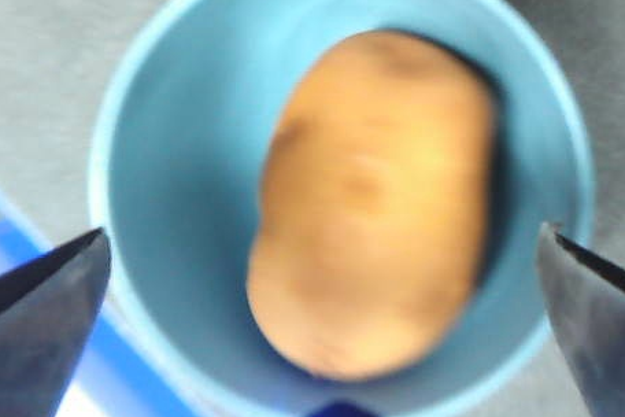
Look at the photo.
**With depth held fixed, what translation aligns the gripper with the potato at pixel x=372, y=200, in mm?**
right: 9 mm; up: 2 mm

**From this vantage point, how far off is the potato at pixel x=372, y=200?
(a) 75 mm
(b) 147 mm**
b

